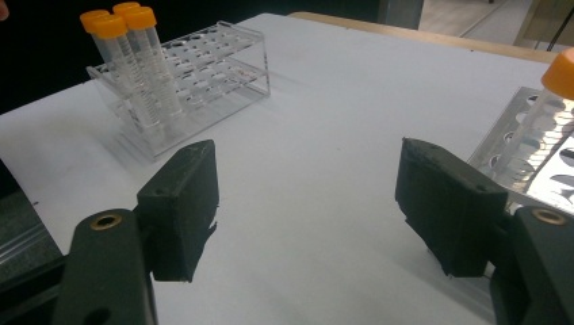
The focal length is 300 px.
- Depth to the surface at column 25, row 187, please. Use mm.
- 266 mm
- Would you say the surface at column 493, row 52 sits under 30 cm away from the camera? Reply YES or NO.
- NO
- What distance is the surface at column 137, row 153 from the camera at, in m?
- 0.290 m
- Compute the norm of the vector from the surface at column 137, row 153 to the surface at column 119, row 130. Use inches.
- 2.2 in
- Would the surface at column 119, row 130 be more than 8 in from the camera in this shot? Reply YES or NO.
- YES
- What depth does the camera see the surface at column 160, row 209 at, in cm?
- 6.9 cm
